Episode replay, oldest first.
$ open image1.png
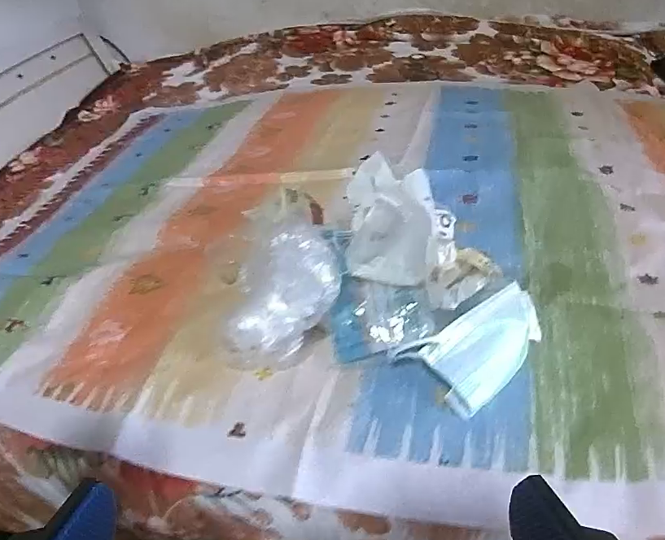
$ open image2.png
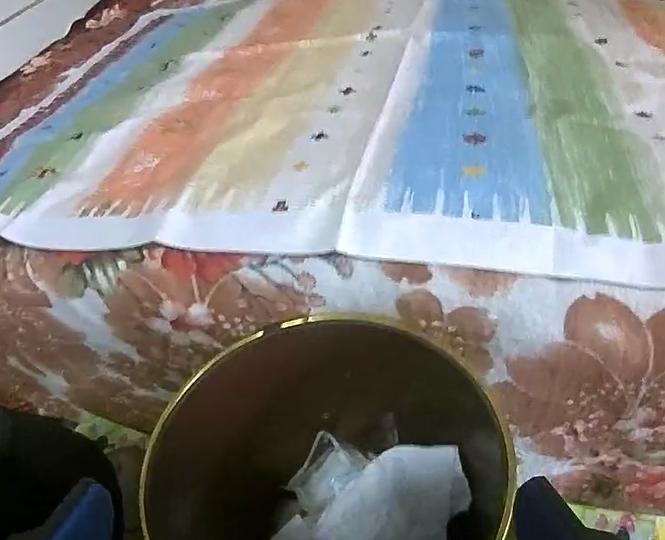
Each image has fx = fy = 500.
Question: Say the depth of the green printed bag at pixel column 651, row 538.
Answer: around 16.3 inches

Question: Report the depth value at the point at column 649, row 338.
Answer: around 11.7 inches

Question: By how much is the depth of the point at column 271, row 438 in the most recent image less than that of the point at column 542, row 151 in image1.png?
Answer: 8.2 inches

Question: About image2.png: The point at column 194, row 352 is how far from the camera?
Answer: around 17.4 inches

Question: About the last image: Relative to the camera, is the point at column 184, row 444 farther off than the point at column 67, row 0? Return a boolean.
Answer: false

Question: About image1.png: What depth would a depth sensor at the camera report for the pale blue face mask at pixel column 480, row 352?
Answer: around 12.8 inches

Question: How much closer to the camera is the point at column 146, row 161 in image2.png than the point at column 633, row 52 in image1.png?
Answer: 17.0 inches

